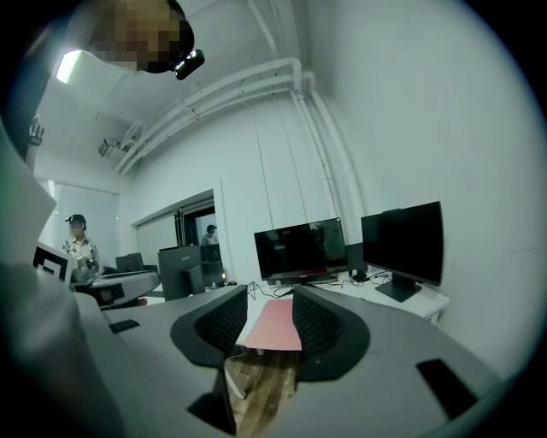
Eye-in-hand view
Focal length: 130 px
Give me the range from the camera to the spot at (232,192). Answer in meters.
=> Around 1.243m.
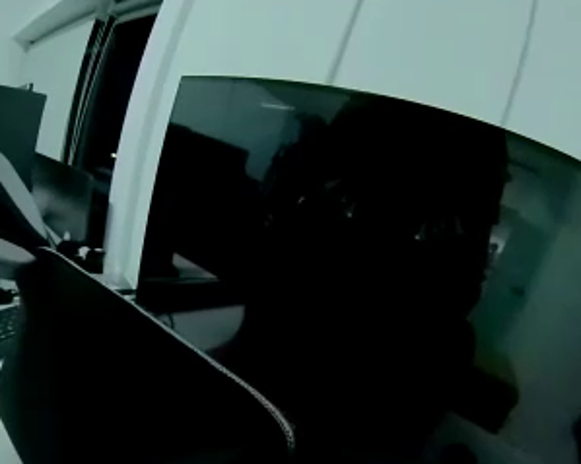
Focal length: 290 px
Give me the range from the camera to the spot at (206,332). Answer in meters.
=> Around 0.359m.
